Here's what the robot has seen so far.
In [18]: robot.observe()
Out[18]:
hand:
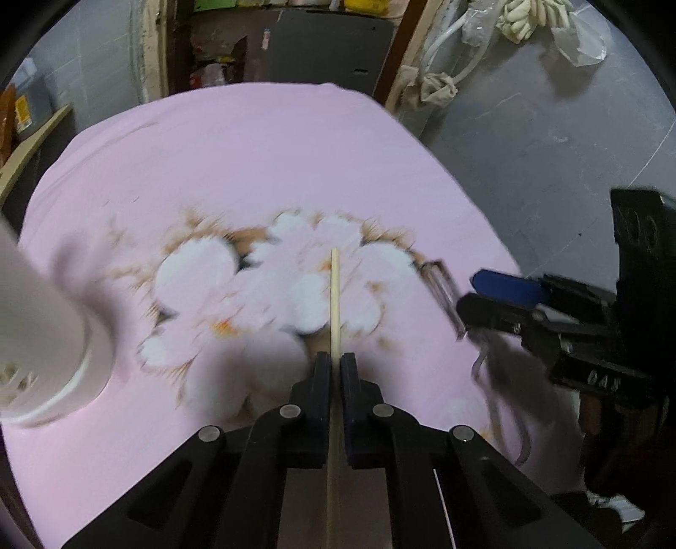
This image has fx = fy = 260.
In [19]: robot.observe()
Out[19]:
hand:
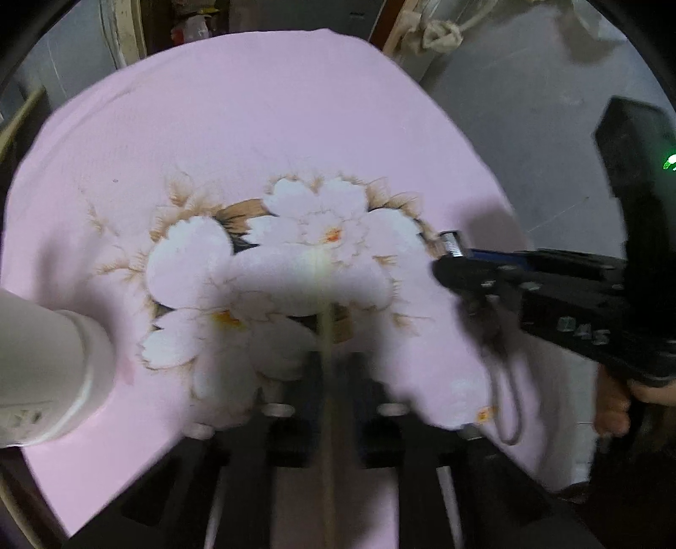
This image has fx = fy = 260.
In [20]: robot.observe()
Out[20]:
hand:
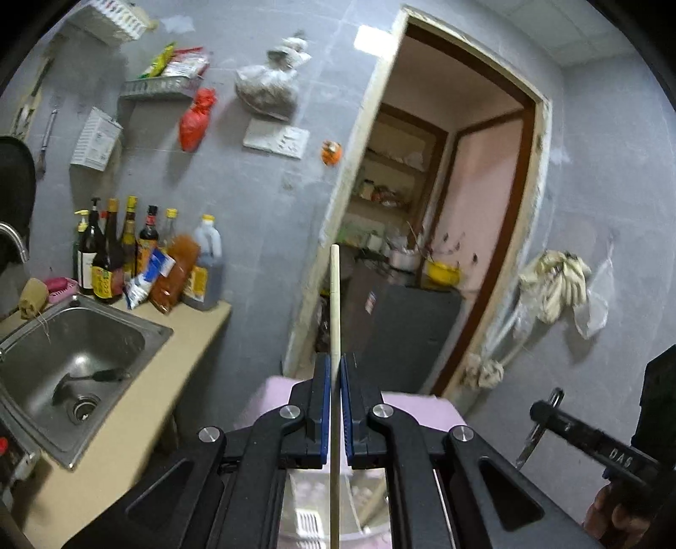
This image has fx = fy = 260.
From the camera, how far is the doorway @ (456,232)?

153.3 cm

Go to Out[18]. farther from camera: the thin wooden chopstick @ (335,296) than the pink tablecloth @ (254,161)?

No

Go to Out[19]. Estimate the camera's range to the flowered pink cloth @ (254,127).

14.9 cm

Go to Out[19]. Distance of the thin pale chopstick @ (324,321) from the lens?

12.6 cm

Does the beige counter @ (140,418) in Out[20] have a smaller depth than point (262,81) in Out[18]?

Yes

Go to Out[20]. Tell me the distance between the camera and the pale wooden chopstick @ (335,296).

15.2 cm

